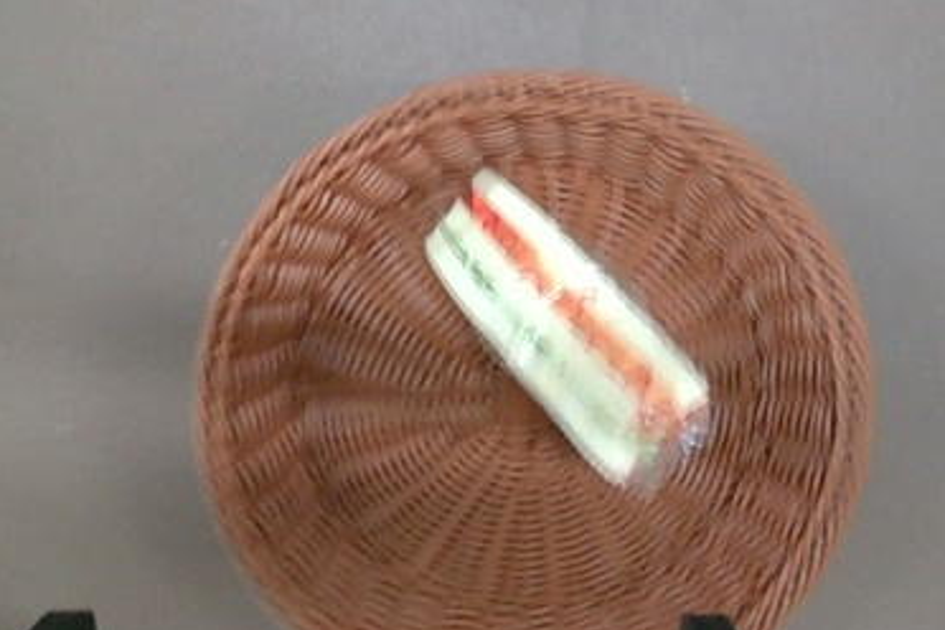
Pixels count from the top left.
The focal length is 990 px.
If only the gripper can be moved, which way, left or right, should it go in the camera image to line up with the sandwich? -> right
Scanning the camera image from right to left, does the sandwich show up later than the gripper? -> no
